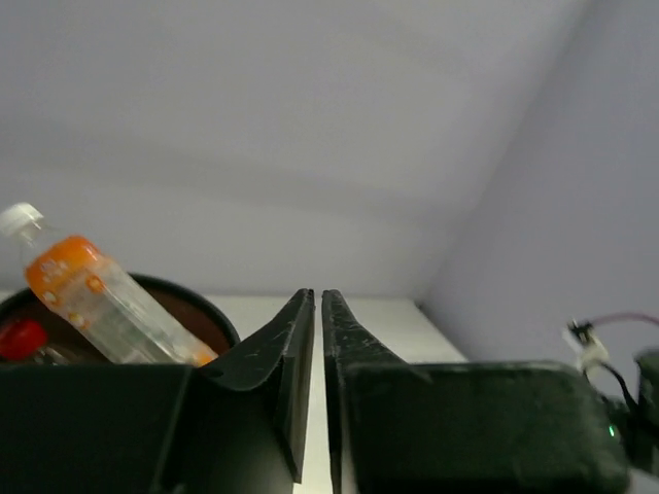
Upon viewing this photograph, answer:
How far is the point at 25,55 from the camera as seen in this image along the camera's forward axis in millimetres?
503

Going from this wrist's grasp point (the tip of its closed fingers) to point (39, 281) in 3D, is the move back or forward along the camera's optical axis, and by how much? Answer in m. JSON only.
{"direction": "forward", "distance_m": 0.144}

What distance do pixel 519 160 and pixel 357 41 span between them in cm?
51.1

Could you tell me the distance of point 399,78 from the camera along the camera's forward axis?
29.99 inches

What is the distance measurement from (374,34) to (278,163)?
27.9 centimetres

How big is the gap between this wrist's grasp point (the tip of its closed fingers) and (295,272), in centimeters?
75.8

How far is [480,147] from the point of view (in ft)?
3.131

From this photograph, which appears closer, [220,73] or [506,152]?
[220,73]

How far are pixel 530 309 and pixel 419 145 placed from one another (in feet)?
1.464

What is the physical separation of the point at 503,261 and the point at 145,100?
0.830 meters

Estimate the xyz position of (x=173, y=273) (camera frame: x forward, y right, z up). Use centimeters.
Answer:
(76.5, -30.3, -3.9)

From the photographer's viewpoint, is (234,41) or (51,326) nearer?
(51,326)

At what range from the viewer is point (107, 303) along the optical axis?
304 millimetres

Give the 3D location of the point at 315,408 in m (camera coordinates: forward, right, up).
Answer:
(0.660, -0.028, -0.255)

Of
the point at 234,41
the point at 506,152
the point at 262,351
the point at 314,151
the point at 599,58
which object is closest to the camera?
the point at 262,351

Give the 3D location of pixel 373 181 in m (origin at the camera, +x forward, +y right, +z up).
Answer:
(0.865, 0.087, 0.153)

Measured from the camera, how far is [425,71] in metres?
0.779

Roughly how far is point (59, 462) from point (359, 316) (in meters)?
0.956

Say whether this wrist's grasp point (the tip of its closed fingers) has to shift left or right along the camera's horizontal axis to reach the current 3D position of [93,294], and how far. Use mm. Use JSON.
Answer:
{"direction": "left", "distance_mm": 174}

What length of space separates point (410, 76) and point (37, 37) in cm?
58.9

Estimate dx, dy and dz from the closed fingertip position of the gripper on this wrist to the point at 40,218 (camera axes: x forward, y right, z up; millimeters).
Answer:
(169, -227, 44)

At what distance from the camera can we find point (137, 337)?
31.1 centimetres

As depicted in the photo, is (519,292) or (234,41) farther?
(519,292)

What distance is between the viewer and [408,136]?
0.843 meters

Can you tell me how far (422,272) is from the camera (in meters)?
1.114

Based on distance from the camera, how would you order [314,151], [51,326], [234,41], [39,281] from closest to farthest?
1. [39,281]
2. [51,326]
3. [234,41]
4. [314,151]

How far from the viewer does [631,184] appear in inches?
29.92
